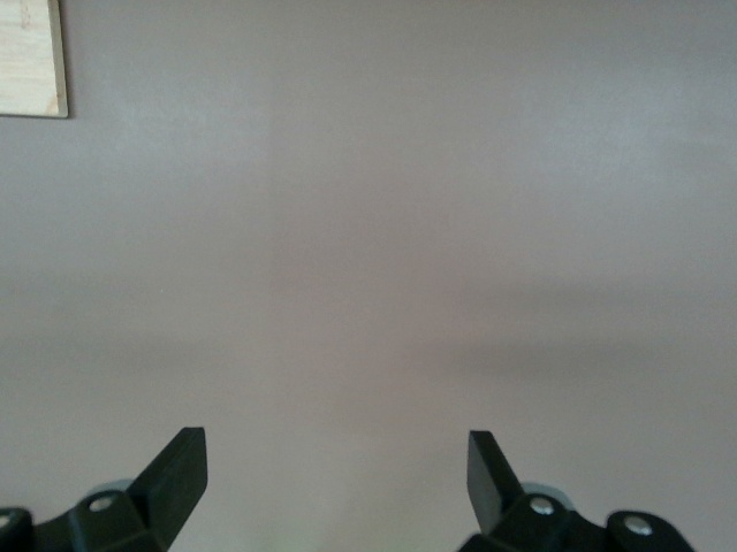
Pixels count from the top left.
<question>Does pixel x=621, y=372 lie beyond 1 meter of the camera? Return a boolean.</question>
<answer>false</answer>
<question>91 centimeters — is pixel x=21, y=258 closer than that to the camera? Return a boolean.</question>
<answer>true</answer>
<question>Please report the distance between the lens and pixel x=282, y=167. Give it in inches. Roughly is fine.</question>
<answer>21 inches</answer>
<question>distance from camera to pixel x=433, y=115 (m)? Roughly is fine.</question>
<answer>0.52 meters</answer>
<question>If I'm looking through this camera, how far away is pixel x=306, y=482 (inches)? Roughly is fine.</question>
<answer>24 inches</answer>
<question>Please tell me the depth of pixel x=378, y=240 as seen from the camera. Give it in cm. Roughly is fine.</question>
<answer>55 centimeters</answer>
